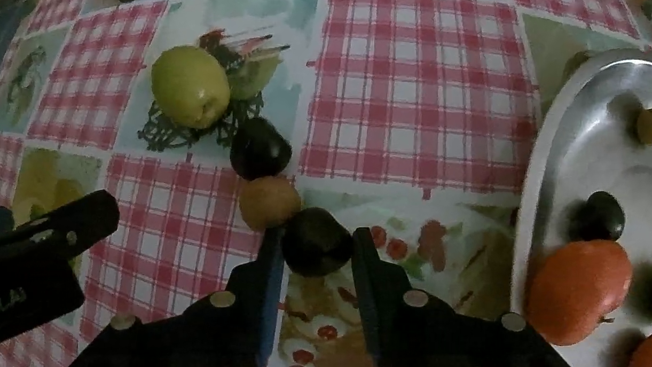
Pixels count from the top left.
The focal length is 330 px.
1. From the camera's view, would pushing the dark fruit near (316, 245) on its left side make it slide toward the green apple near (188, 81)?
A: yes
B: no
B
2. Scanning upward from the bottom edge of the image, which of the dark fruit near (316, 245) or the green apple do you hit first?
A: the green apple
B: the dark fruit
B
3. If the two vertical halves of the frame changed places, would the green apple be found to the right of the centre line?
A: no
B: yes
B
